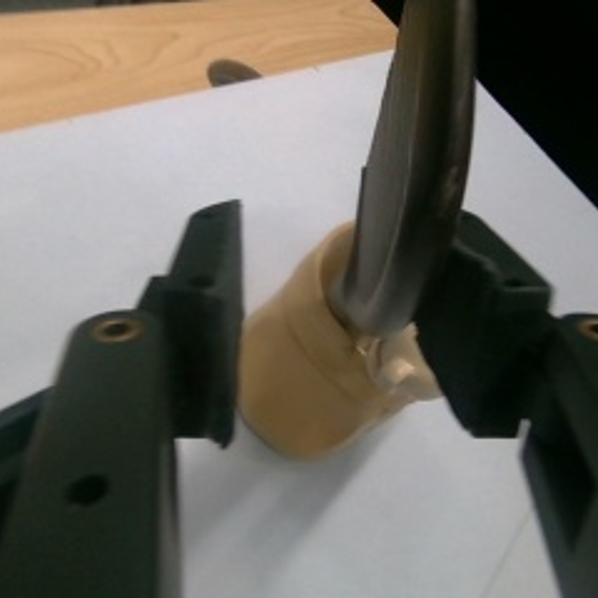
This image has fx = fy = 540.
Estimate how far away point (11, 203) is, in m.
0.234
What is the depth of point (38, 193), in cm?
24.3
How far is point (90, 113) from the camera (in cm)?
30.6
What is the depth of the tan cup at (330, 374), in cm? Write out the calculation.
Real size ≈ 6.3 cm
Edge pixels: (285, 287), (361, 435)
Size in the image = sqrt((361 - 285)^2 + (435 - 287)^2) = 166 px
Depth = focal length * real size / size in the image = 540 * 6.3 / 166 = 20.5 cm
